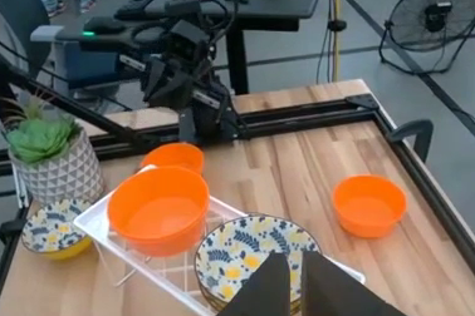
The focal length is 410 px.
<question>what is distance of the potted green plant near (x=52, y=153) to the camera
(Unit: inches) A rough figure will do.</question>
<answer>about 27 in</answer>
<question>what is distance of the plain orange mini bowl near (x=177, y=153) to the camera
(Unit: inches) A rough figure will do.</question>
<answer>about 32 in</answer>
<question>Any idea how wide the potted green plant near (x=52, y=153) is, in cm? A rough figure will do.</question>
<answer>about 13 cm</answer>
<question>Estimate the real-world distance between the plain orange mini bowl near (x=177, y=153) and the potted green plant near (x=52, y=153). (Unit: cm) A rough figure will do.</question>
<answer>about 23 cm</answer>
